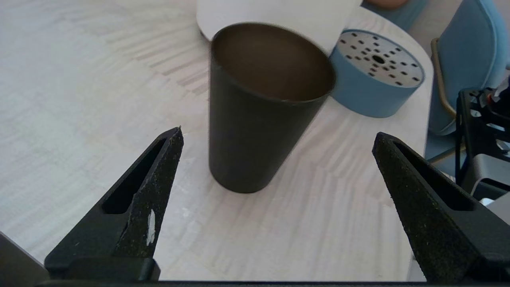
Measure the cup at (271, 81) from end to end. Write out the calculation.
Real size ≈ 12.6 cm
Edge pixels: (269, 182), (273, 24)
Size in pixels = sqrt((273 - 269)^2 + (182 - 24)^2) = 158 px
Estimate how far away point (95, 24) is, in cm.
34.8
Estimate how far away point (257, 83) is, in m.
0.206
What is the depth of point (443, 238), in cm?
8.0
